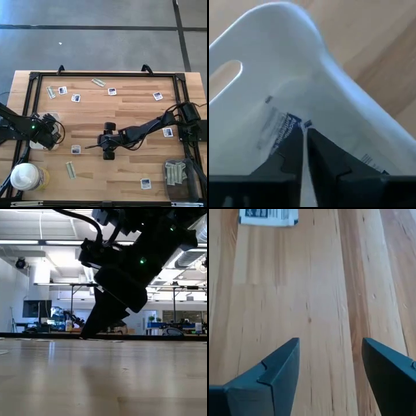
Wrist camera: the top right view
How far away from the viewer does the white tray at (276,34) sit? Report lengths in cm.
10.3 cm.
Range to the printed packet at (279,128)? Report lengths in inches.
The depth is 5.8 in.
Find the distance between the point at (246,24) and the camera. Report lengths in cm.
Roughly 8.6 cm from the viewpoint.
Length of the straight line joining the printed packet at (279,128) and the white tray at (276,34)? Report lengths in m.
About 0.073 m, straight-line.
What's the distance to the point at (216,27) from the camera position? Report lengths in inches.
The camera is 6.9 in from the point at (216,27).
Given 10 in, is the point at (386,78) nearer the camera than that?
Yes.
